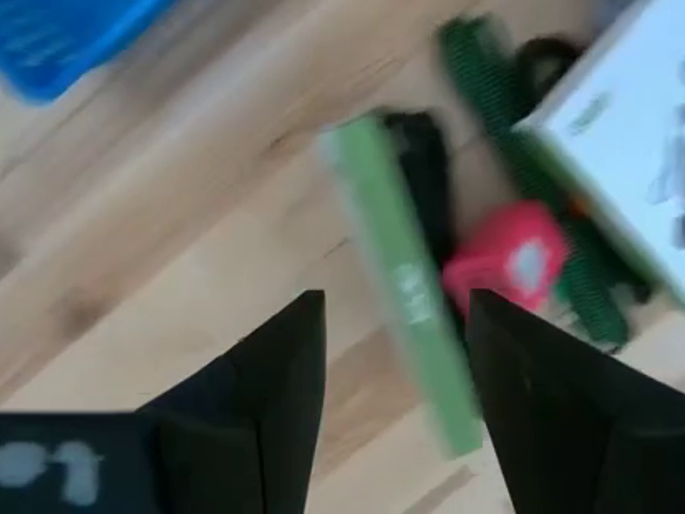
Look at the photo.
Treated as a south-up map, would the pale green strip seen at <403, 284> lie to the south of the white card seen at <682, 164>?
no
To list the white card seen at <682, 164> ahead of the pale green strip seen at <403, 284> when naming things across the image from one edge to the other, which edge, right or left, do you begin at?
right
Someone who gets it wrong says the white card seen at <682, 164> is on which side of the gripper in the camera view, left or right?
left
